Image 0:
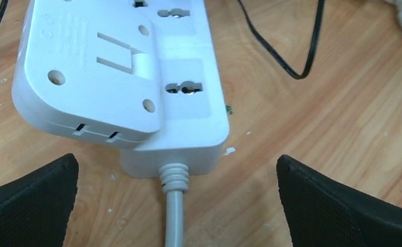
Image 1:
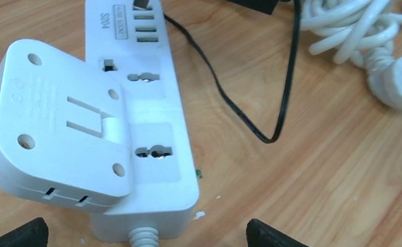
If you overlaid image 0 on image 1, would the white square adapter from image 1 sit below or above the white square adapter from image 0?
below
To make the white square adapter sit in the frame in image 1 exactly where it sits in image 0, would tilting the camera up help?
no
